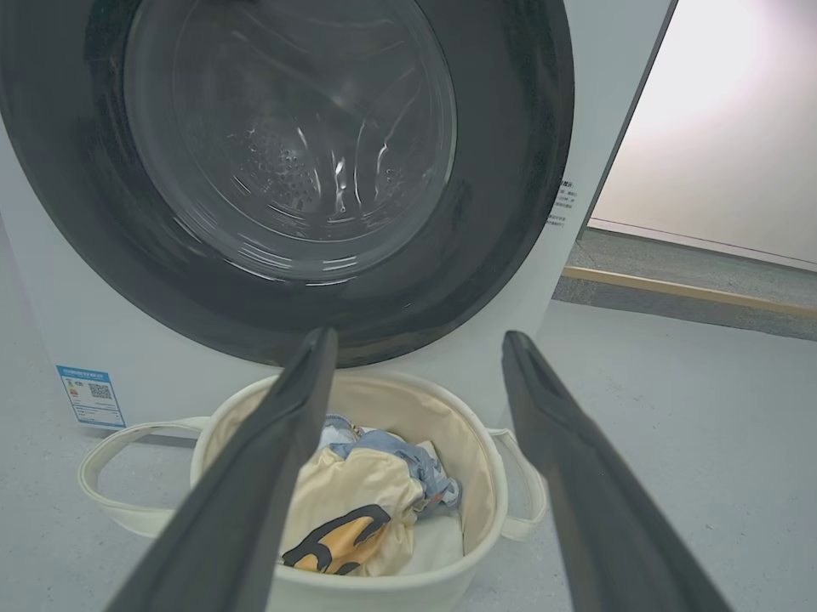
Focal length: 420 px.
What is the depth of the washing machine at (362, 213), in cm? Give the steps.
Real size ≈ 60.6 cm
Edges: (1, 213), (585, 213)
Size in the image = 585 - 1 = 584 px
Distance = focal length · real size / size in the image = 420 · 60.6 / 584 = 43.6 cm
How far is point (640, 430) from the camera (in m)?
0.858
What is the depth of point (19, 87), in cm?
32.6
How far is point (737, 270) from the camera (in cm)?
148.4
